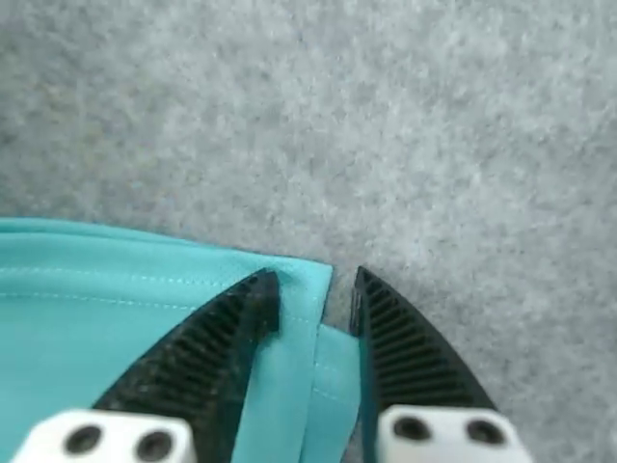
- pixel 510,16 observed depth: 11.6 cm
- pixel 453,283 z-depth: 12.1 cm
- distance camera to pixel 406,34: 11.7 cm
